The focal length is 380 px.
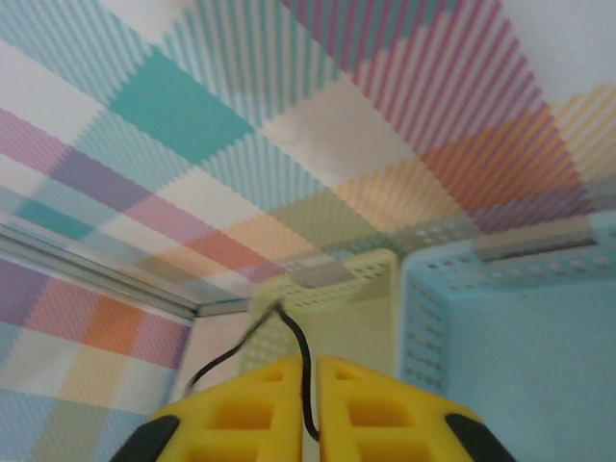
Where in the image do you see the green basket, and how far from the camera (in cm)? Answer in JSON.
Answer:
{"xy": [328, 289], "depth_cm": 45.0}

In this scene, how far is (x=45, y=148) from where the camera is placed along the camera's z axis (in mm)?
367

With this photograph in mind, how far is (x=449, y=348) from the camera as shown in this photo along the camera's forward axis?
1.174ft

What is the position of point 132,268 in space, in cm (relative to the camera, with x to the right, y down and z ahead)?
(-29.1, 6.1, 64.1)

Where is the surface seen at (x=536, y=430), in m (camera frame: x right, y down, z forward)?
(0.179, 0.152, 0.287)

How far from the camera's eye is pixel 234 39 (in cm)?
22.7

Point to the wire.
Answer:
(303, 348)

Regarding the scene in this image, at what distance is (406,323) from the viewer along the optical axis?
32.3 centimetres

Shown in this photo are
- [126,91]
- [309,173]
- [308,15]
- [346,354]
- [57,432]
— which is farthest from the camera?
[57,432]

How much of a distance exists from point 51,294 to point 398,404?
0.709 m

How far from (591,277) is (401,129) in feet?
0.645

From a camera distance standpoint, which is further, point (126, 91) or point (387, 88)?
point (126, 91)

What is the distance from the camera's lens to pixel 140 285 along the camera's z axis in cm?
70.5

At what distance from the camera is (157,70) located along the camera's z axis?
0.846 ft

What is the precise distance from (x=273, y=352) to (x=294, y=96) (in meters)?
0.331

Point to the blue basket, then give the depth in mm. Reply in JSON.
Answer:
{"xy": [511, 328], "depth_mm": 331}

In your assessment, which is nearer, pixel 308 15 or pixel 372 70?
pixel 308 15

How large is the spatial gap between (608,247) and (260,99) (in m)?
0.267

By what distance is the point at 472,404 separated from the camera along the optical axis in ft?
1.064

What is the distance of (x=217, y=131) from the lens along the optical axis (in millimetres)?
302
